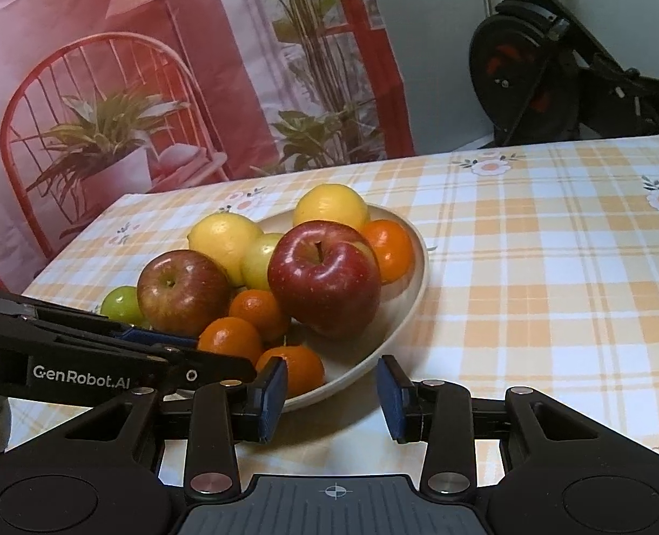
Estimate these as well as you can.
What is the direct line distance between pixel (459, 46) and pixel (590, 439)? Use inches. A rough figure will do.
Answer: 60 inches.
Seen from the camera, which is farther off, pixel (103, 0) or pixel (536, 242)?
Answer: Pixel (103, 0).
Where along the depth axis is pixel (459, 46), counting from the camera? Use inches. A rough figure will do.
Answer: 50 inches.
